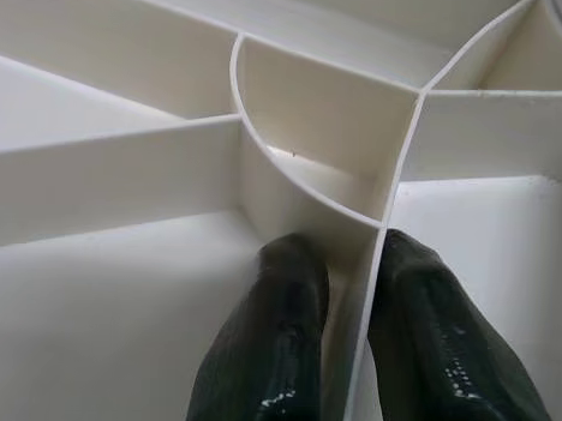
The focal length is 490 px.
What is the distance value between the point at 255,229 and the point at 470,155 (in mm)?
53

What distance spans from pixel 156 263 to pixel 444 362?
0.240ft

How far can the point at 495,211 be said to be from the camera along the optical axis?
115 millimetres

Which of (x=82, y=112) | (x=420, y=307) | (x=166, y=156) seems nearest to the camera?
(x=420, y=307)

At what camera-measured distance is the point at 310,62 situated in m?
0.099

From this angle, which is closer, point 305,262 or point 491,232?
point 305,262

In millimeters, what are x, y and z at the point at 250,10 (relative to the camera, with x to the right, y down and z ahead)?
(-9, -63, 156)

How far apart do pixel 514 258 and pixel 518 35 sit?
0.173 ft

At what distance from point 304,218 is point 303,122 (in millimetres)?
31

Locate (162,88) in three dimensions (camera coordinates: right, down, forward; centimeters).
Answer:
(-2.9, -3.1, 12.4)

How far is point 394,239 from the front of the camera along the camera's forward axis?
8.3 centimetres

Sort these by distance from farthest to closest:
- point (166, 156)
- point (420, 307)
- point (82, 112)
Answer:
point (82, 112) > point (166, 156) > point (420, 307)

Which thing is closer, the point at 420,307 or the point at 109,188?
the point at 420,307

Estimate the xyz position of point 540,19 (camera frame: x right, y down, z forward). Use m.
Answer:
(0.058, -0.042, 0.107)

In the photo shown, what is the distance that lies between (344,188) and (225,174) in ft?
0.100

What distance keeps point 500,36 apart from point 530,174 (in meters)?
0.034

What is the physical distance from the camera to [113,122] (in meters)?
0.125

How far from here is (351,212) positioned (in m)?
0.085

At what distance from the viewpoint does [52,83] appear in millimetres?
135

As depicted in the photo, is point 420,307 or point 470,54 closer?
point 420,307

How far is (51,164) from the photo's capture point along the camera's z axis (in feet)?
0.317

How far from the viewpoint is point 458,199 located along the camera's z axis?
11.8 cm

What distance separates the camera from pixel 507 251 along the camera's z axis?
0.366 feet
